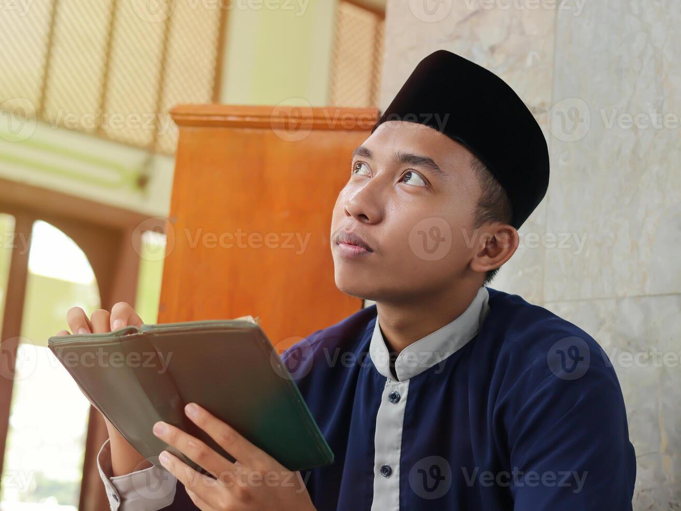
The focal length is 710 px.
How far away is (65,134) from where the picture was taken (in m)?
5.67

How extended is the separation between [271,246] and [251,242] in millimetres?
74

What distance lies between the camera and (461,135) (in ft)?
4.87

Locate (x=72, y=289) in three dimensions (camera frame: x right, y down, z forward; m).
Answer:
(-2.22, 0.28, 5.84)

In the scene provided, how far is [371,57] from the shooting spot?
22.7 feet

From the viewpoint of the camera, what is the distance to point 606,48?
203cm

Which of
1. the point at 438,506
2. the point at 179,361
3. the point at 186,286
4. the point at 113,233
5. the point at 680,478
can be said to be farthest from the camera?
the point at 113,233

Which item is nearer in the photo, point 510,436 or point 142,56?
point 510,436

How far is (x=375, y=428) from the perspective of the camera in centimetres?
148

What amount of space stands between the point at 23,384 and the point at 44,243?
3.69ft

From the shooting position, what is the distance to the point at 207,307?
243 cm

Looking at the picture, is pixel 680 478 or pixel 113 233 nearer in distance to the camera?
pixel 680 478

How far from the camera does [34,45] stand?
5.70 m

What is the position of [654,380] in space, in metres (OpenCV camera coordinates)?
(0.76, 0.30, 1.73)

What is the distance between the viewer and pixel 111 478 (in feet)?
4.60

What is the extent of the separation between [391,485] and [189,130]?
160 cm

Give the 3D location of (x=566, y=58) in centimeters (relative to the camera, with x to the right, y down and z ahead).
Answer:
(69, -60, 219)

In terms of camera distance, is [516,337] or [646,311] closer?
[516,337]

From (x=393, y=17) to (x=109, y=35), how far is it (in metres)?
4.03

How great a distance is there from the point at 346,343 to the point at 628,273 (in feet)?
2.48

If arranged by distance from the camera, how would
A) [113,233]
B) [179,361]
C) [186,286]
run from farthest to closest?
[113,233]
[186,286]
[179,361]

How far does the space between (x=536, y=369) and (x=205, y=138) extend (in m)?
1.65

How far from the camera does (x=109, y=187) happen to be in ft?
19.2
